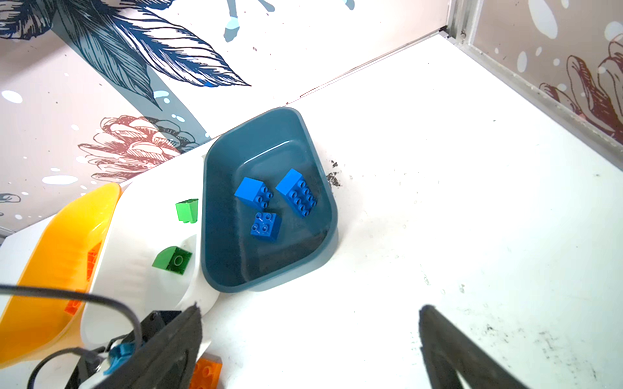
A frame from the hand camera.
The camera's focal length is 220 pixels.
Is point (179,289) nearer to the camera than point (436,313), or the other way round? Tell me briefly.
Point (436,313) is in front.

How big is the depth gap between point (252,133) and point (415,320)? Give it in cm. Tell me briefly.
The gap is 15.1 cm.

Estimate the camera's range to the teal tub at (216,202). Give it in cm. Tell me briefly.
I'd estimate 31.1 cm.

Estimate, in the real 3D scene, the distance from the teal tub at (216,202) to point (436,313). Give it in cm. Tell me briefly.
About 29.3 cm.

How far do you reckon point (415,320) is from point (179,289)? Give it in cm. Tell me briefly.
Straight line: 30.6 cm.

